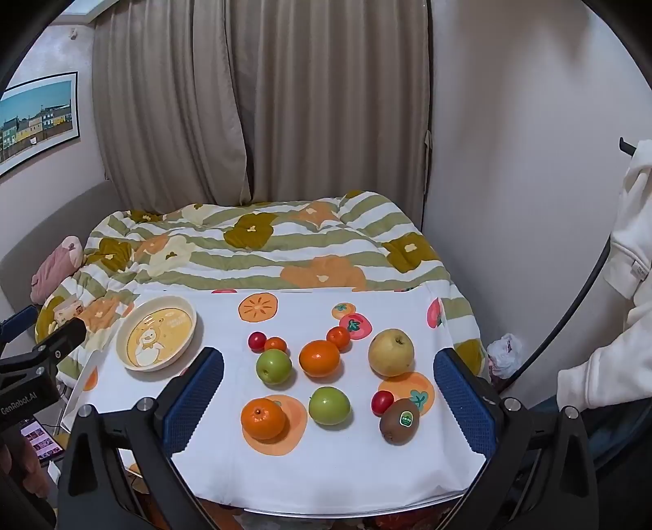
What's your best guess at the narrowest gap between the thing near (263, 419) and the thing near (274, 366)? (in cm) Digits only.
4
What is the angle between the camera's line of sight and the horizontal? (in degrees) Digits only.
34
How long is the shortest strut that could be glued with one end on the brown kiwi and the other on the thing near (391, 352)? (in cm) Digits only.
5
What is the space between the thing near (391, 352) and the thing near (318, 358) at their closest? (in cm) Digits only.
4
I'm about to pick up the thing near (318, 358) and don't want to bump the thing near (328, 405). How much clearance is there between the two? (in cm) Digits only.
4
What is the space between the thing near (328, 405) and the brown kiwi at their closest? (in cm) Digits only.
4
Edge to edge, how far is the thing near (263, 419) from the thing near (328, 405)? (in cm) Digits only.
3
